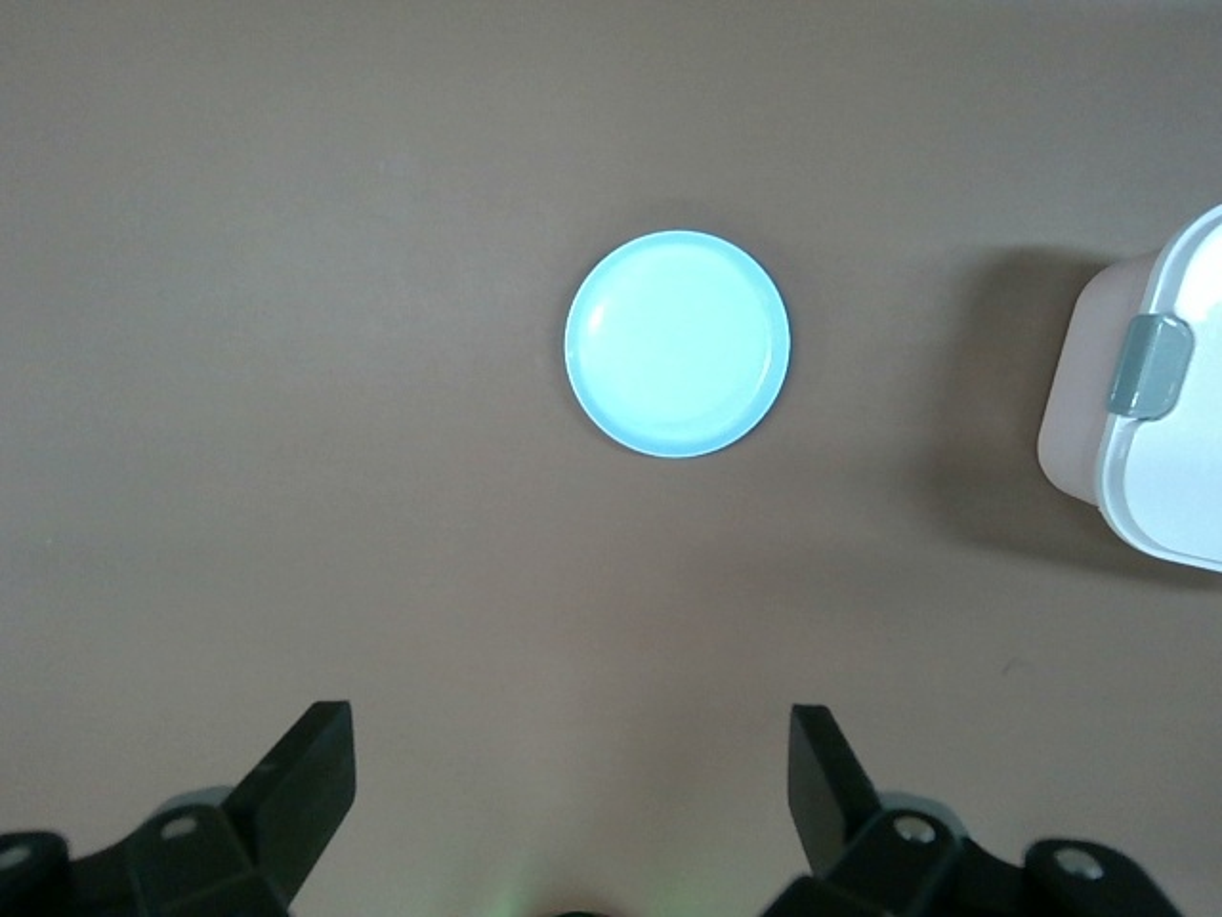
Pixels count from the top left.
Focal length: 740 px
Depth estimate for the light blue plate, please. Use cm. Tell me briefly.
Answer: Roughly 62.5 centimetres.
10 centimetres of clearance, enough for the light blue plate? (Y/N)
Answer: N
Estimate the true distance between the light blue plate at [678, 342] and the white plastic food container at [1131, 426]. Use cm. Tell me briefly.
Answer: Approximately 32.8 centimetres.
